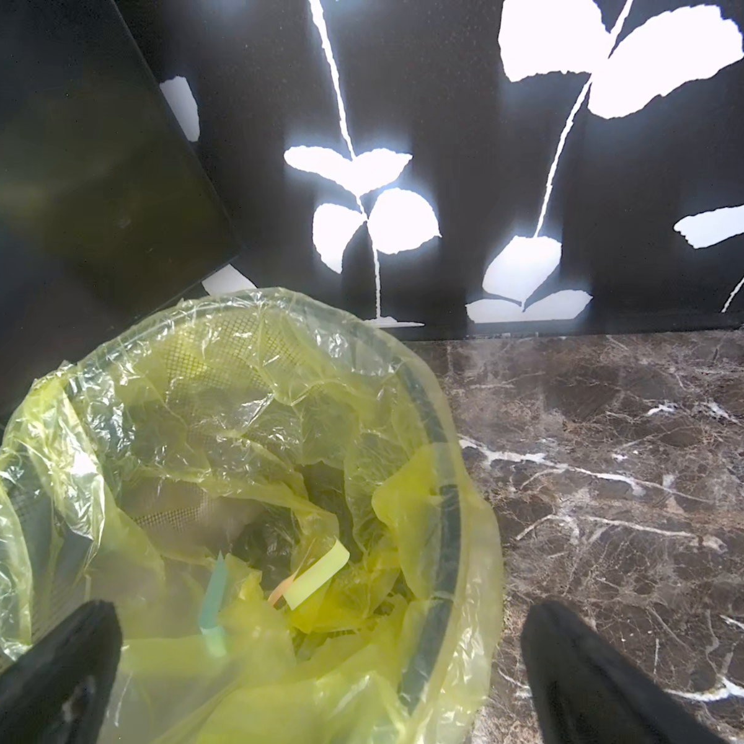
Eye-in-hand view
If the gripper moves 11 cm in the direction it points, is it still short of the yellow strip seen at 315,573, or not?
Yes
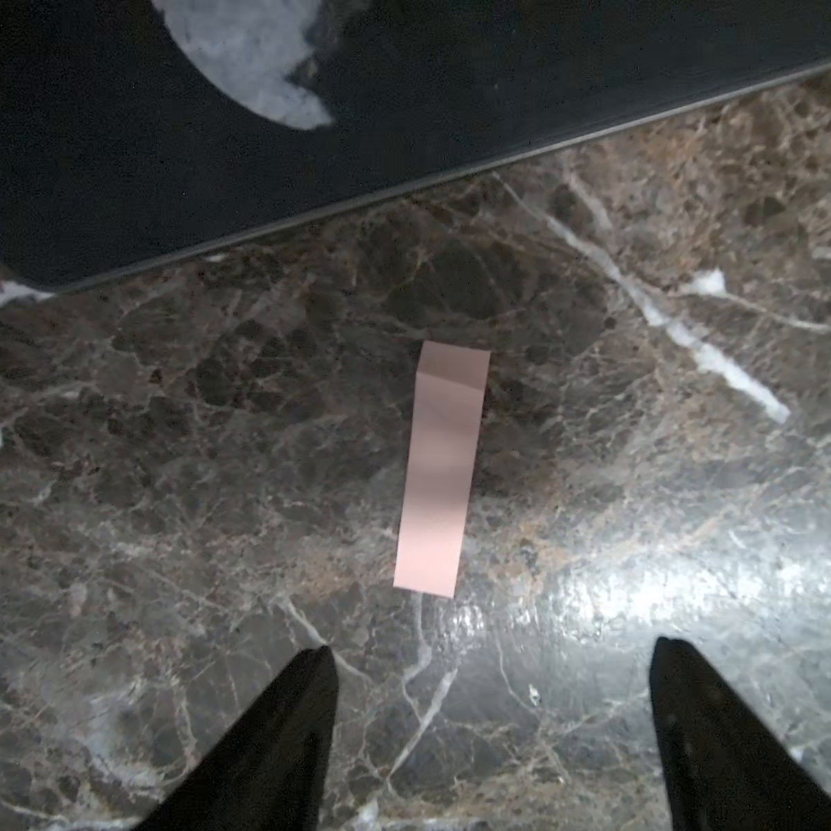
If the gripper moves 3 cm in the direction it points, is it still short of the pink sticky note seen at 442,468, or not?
Yes
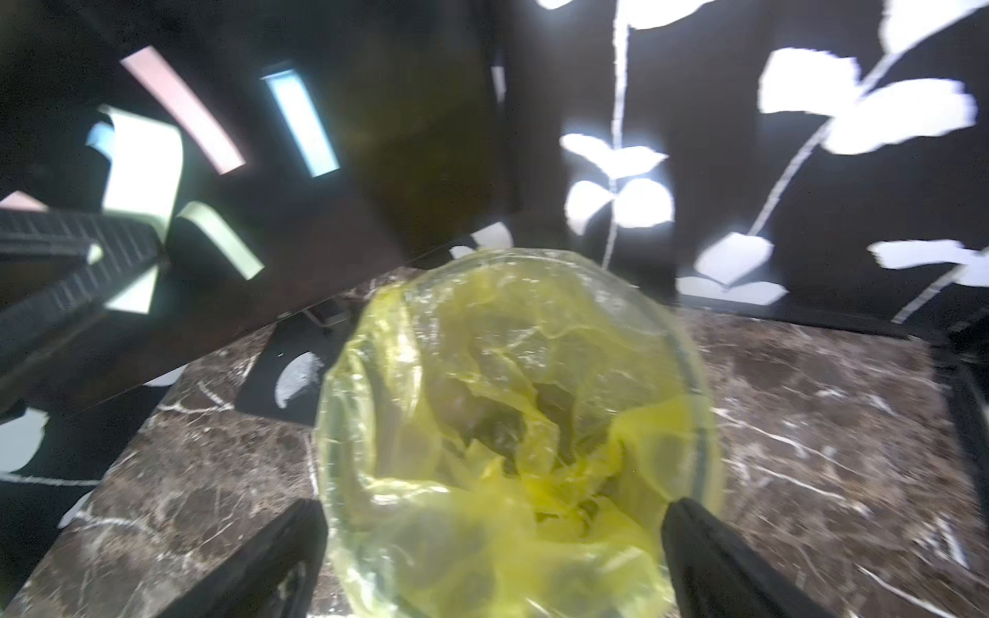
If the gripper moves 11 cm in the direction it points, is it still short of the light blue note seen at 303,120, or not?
Yes
